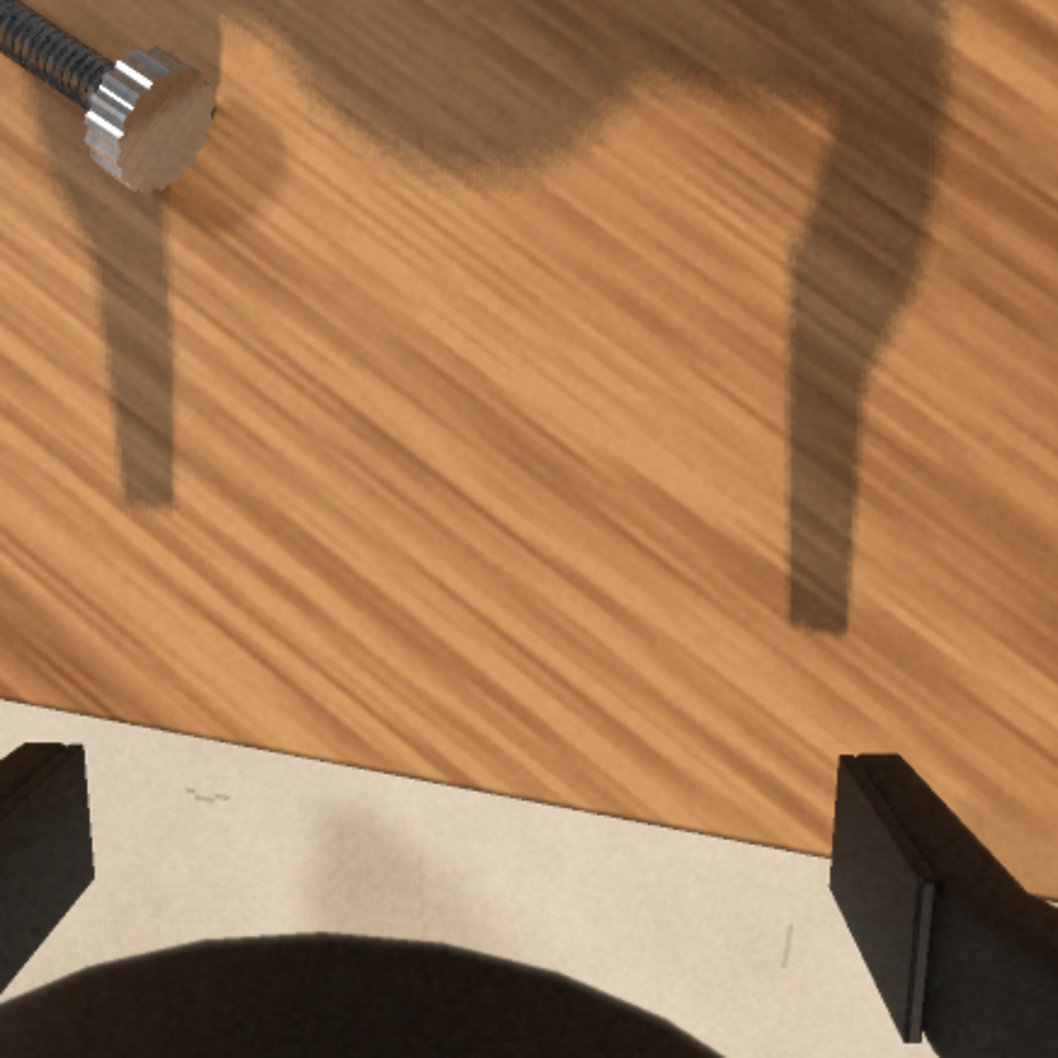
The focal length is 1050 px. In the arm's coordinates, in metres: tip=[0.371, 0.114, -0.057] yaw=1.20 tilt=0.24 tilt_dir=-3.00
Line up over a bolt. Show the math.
Bolt: at (132, 103)
Spot straight below the gripper: (502, 764)
Offset right in the image: about -0.047 m
Offset up in the image: about 0.090 m
Image right, in the arm's axes = (cos(yaw), sin(yaw)) = (cos(1.20), sin(1.20)) = (0.362, 0.932)
Image up, in the arm's axes = (-sin(yaw), cos(yaw)) = (-0.932, 0.362)
Move = offset right * image right + offset up * image up = -0.047 * (0.362, 0.932) + 0.090 * (-0.932, 0.362) = (-0.101, -0.011) m
Goal = tip + move = (0.371, 0.114) + (-0.101, -0.011) = (0.270, 0.103) m
Distance to move = sqrt((-0.101)^2 + (-0.011)^2) = 0.102 m
Lined up before the move (within 0.02 m)? 0.102 >= 0.02, so no
